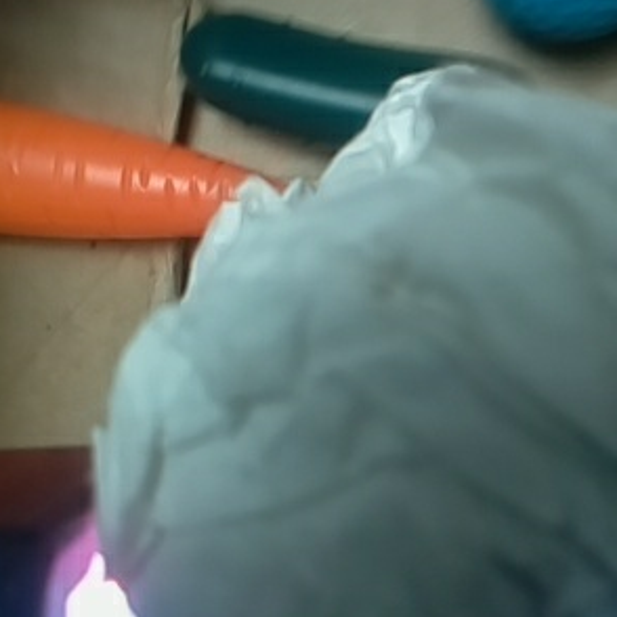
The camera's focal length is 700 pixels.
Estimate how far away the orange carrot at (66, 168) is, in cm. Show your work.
Physical size ~ 2.5 cm
Endpoints: (53, 235), (76, 120)
Apparent size = sqrt((76 - 53)**2 + (235 - 120)**2) = 117 px
Distance from the camera = focal length * physical size / apparent size = 700 * 2.5 / 117 = 15.0 cm
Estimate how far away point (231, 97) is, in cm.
14.3
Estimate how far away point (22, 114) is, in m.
0.142
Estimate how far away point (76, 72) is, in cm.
15.9
